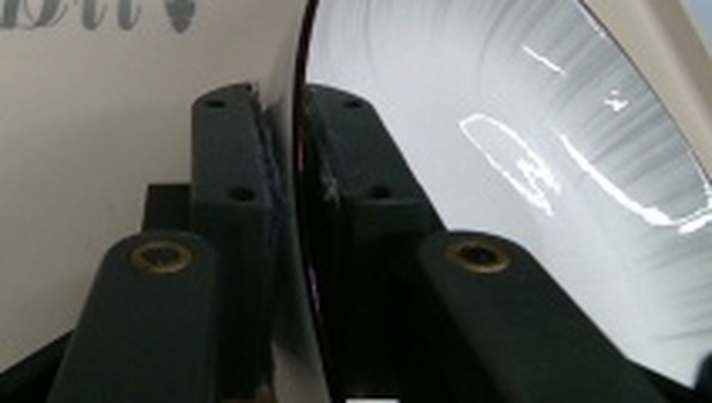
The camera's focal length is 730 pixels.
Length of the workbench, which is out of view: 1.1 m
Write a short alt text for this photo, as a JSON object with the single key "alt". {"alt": "Black gripper fingers holding the rim of a glossy whitish dish"}
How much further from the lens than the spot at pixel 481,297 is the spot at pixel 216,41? 74 millimeters.
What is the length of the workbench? The workbench is 1.1 m long.
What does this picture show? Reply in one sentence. A dark two-fingered gripper is pinching the edge of a shiny, whitish dish-like object, with a beige surface bearing some grey lettering behind it.
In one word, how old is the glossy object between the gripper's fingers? Unknown
